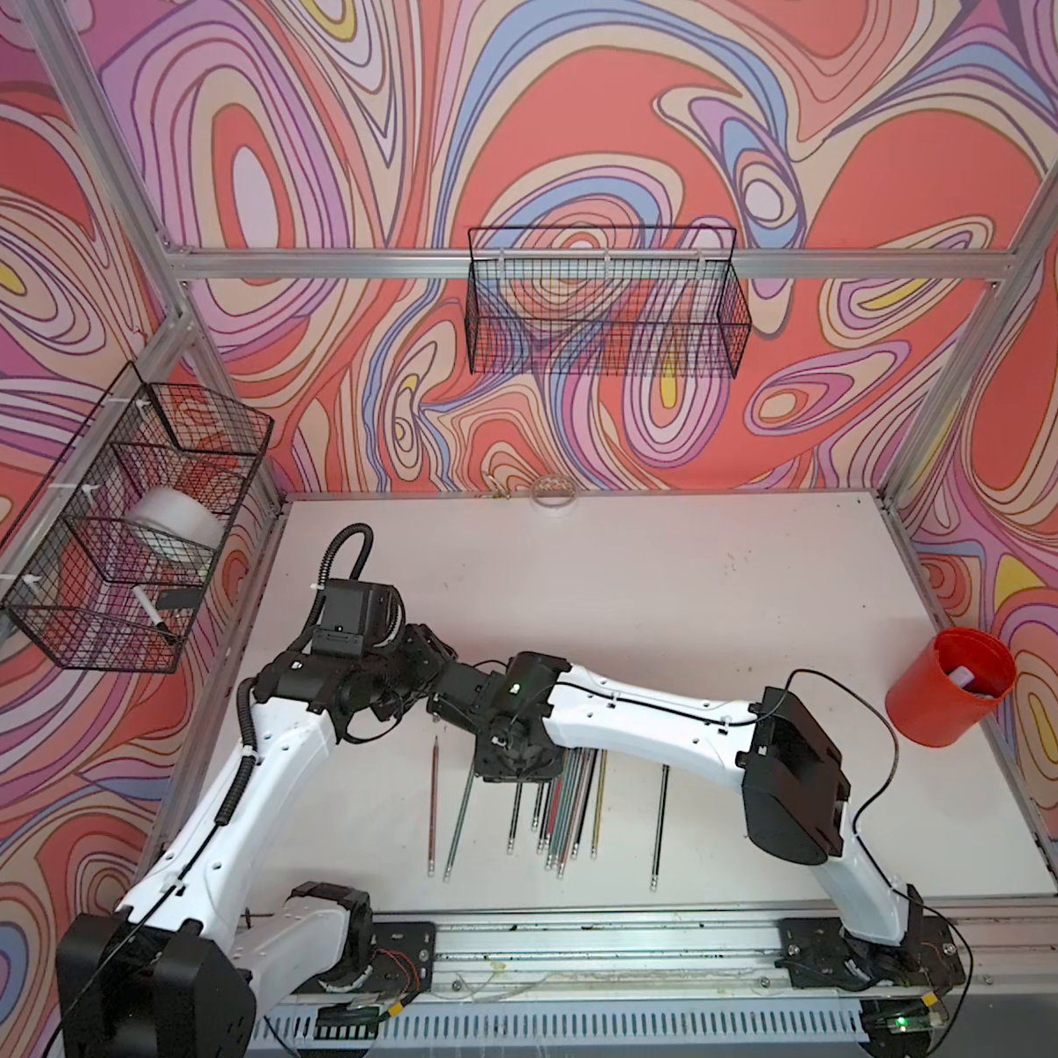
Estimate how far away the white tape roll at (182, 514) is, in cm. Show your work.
Opposite edges: (140, 496), (224, 532)
True size ≈ 10.8 cm
Apparent size = sqrt((224 - 140)^2 + (532 - 496)^2) = 91 px
Focal length ≈ 650 px
Distance from the camera = focal length * true size / apparent size = 650 * 10.8 / 91 = 77.1 cm
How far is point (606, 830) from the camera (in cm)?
84.7
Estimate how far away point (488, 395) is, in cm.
110.4
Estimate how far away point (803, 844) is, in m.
0.496
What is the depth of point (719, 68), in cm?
76.9
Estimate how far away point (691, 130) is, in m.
0.818
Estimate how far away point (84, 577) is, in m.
0.725
